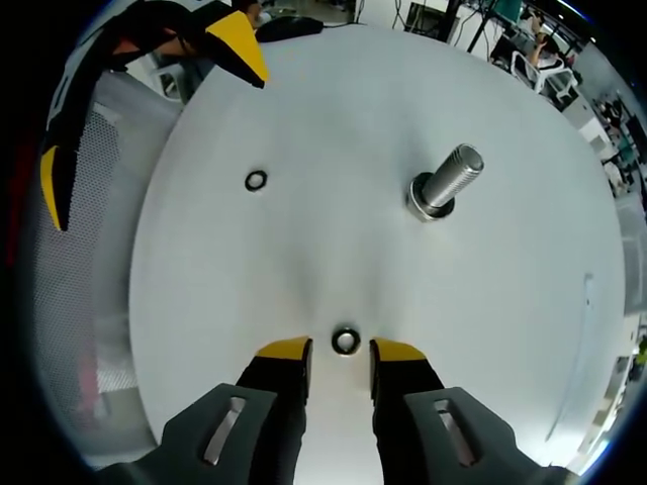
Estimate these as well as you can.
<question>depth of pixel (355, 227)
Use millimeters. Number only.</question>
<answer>147</answer>
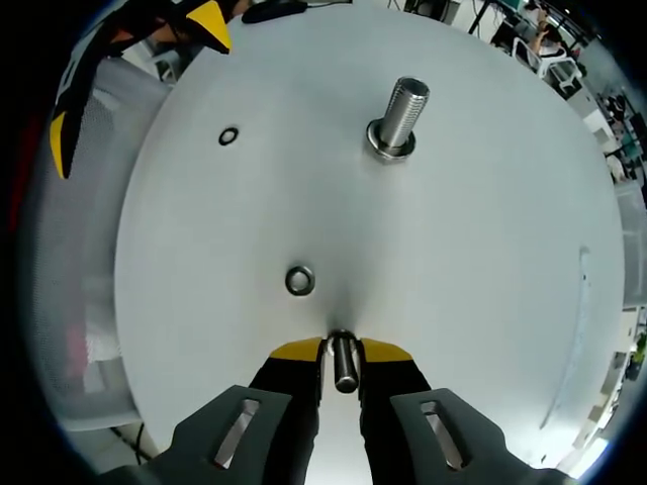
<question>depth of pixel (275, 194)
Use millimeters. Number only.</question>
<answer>143</answer>
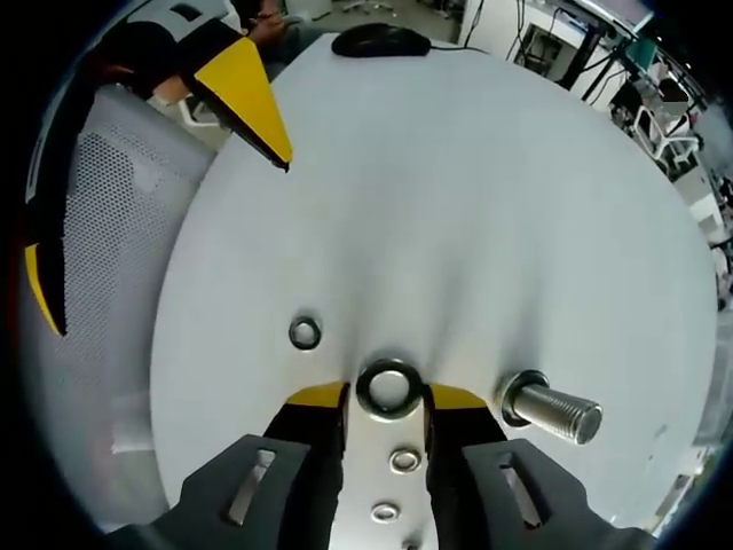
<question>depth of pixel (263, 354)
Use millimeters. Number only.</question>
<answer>129</answer>
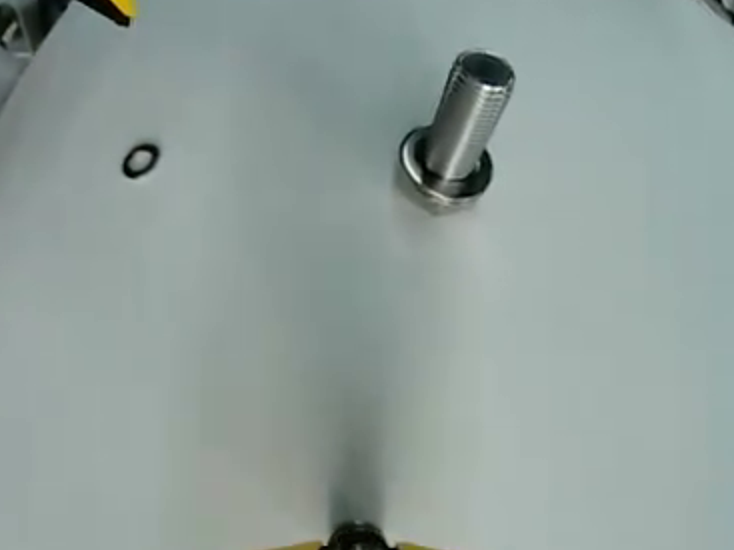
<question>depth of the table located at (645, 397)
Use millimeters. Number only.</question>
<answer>148</answer>
